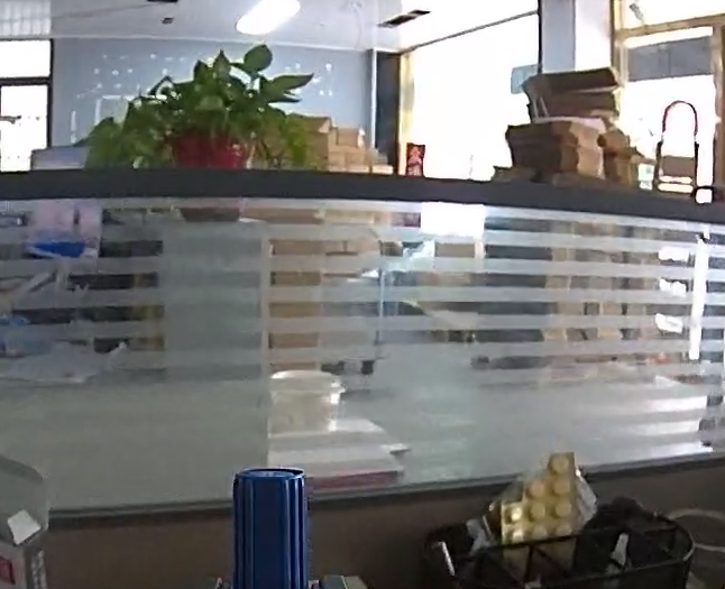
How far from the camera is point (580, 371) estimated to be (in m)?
0.622

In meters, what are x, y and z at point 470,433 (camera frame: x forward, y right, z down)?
(0.595, 0.079, 0.099)

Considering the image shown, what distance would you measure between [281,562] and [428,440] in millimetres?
470

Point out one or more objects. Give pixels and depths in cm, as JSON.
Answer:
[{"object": "blue-capped marker", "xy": [269, 550], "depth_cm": 12.0}]

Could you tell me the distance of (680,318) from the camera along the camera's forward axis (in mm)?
653

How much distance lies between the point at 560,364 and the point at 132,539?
0.332m

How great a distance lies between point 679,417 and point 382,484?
273 millimetres

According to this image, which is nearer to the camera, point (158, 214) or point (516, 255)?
point (158, 214)

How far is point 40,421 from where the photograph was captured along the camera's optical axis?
487 millimetres

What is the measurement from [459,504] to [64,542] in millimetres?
279

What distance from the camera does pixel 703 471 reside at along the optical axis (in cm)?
67.8

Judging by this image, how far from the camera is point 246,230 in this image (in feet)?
1.703

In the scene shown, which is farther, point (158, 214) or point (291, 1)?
point (291, 1)

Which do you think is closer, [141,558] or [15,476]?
[15,476]

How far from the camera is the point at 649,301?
2.095ft

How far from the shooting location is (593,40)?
5.588 m

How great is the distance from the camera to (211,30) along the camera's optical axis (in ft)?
17.642

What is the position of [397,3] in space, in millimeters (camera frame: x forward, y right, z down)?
(5573, 271, -2019)
